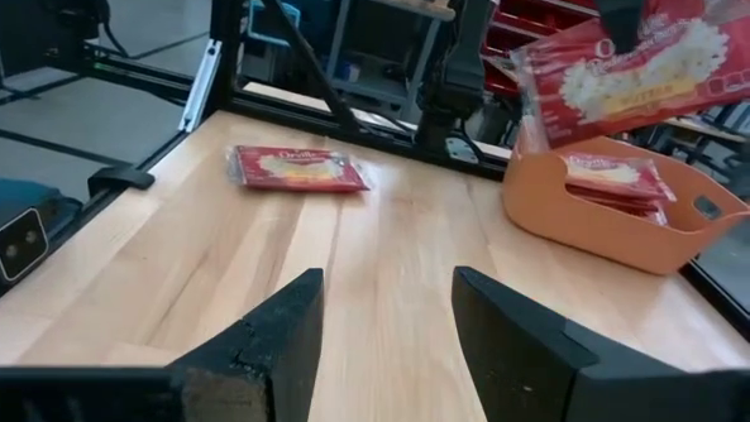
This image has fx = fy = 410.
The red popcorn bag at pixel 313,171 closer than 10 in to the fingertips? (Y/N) N
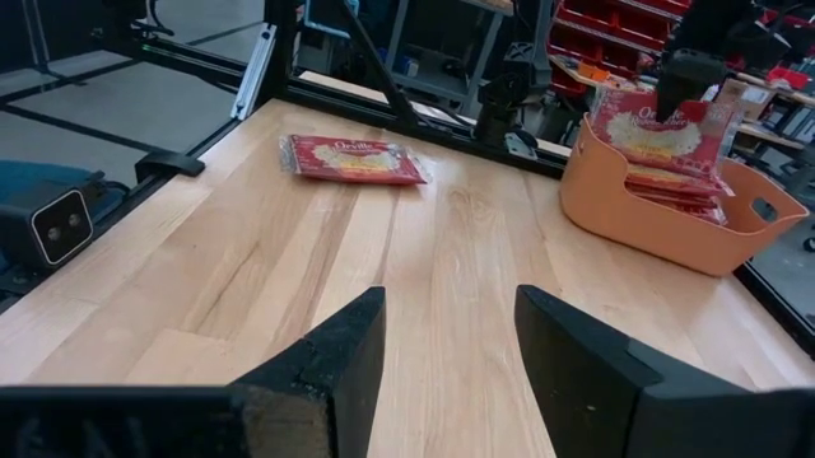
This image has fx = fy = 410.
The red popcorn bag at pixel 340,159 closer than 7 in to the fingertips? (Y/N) N
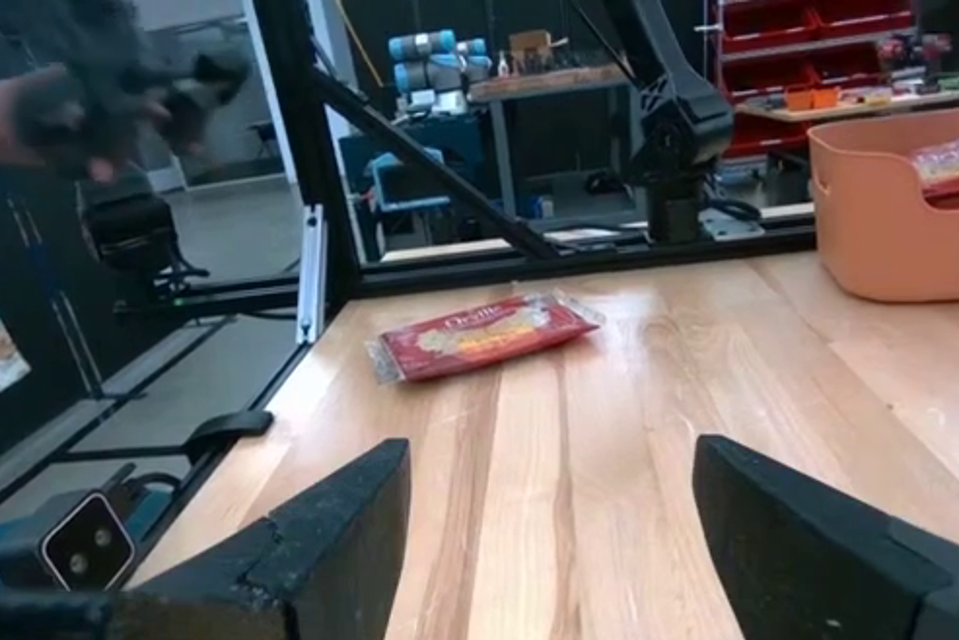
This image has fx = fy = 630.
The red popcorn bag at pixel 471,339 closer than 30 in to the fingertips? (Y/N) Y
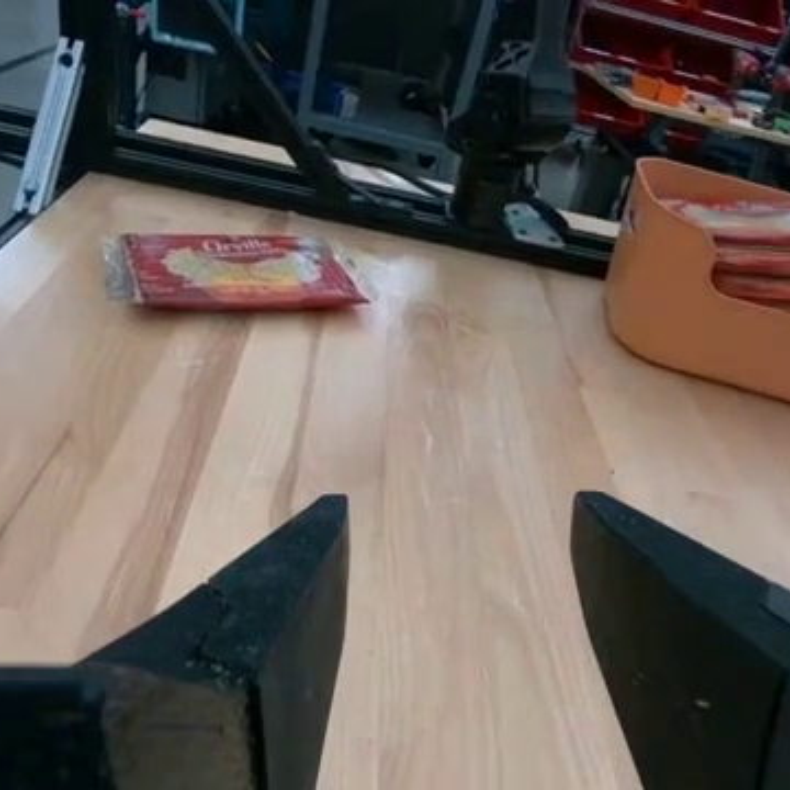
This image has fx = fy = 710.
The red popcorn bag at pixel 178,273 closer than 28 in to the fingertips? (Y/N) Y
